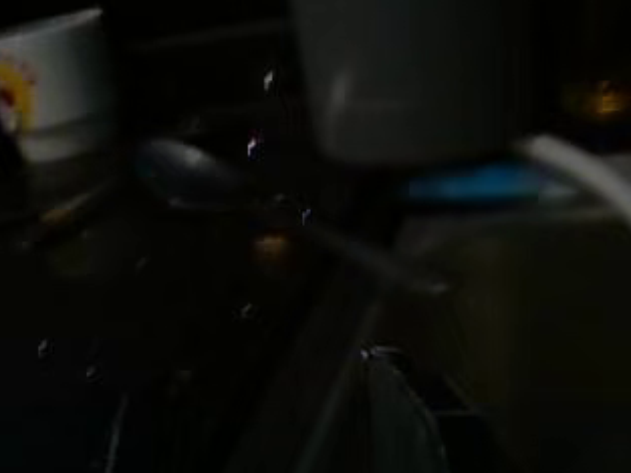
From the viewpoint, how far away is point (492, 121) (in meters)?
0.39

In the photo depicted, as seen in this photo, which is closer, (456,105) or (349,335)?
(349,335)

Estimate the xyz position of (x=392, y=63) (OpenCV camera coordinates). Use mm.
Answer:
(33, -78, 371)

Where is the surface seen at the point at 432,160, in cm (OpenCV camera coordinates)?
(5.4, -3.6, 38.7)

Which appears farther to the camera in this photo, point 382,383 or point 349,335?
point 349,335

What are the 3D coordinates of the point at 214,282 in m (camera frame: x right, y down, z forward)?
(-0.039, 0.018, 0.311)

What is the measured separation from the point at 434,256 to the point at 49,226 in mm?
186

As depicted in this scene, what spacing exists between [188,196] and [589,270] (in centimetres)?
18.5

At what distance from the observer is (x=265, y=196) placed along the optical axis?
0.38m

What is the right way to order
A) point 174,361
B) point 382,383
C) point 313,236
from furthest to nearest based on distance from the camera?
point 313,236 → point 174,361 → point 382,383

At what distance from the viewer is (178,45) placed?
1.778ft

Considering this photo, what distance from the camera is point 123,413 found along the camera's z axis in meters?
0.09

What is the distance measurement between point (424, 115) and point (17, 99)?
0.857 ft

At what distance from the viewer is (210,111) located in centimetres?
53.9

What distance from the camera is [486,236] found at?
388 millimetres

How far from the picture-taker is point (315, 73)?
39.8 centimetres

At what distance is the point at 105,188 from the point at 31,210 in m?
0.04

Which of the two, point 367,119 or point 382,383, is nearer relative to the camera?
point 382,383

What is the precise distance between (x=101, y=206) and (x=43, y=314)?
11.5cm

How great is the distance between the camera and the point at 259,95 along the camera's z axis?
1.774ft

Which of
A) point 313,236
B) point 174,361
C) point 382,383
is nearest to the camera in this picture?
point 382,383

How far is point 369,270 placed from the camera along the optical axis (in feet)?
1.07

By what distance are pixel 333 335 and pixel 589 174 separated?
15.9cm
